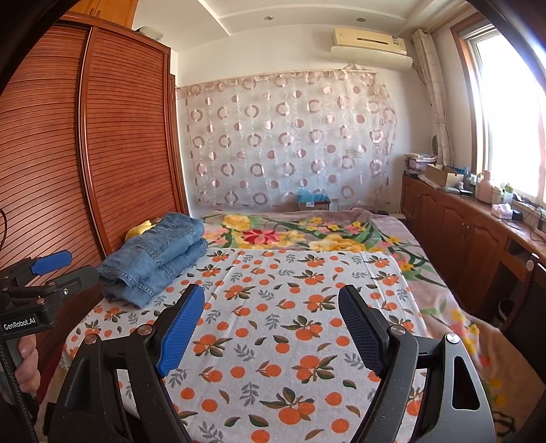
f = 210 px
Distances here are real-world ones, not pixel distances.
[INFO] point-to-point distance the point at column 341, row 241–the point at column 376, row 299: 85.5 centimeters
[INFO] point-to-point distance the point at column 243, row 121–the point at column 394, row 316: 211.3 centimeters
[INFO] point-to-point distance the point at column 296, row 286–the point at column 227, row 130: 200.5 centimeters
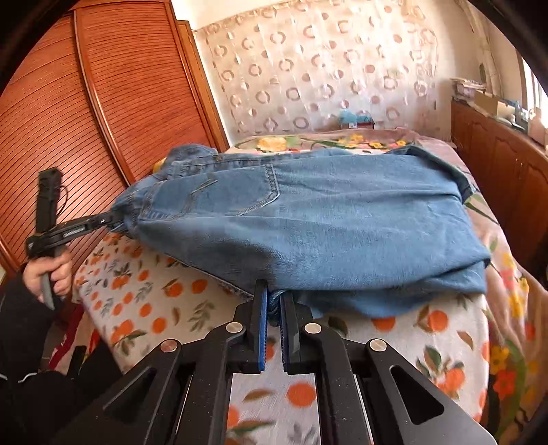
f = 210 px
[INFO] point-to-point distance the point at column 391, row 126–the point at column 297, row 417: 215.7 centimeters
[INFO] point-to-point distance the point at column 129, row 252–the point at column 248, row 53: 217.0 centimeters
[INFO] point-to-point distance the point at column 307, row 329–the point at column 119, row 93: 117.5 centimeters
